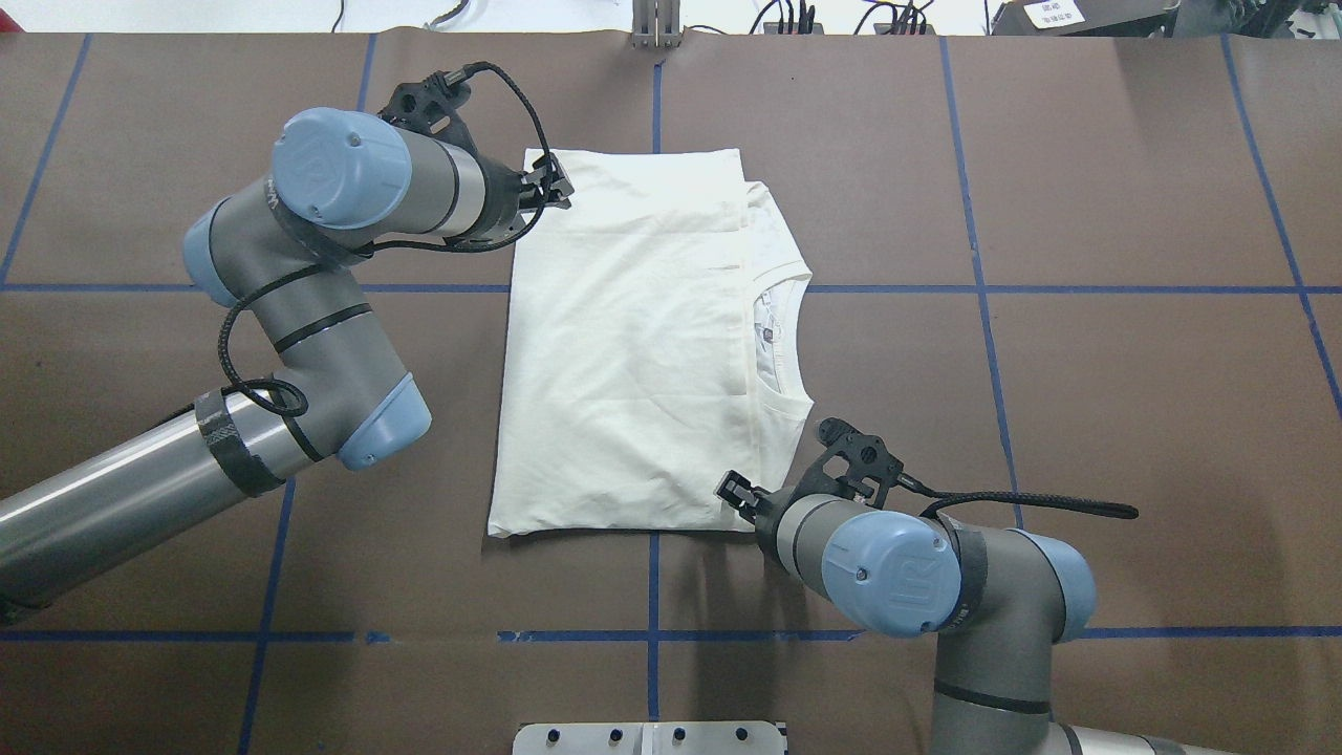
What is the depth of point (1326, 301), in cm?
90.0
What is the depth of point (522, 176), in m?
0.67
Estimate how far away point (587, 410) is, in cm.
83.1
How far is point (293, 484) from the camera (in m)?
0.81
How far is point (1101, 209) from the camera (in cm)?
94.2
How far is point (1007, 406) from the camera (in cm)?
85.2
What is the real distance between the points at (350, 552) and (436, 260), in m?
0.36
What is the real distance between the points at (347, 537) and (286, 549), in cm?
6.5
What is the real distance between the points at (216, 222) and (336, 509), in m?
0.38
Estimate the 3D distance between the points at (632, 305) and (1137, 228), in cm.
65.2
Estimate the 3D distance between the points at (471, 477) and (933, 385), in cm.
54.1
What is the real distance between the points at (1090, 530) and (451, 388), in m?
0.73
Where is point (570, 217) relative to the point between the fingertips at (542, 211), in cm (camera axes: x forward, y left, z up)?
14.4, -1.0, 2.5
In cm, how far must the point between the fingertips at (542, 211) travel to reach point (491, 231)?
16.0
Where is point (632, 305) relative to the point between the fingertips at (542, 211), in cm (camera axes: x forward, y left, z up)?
10.1, -9.1, -9.1
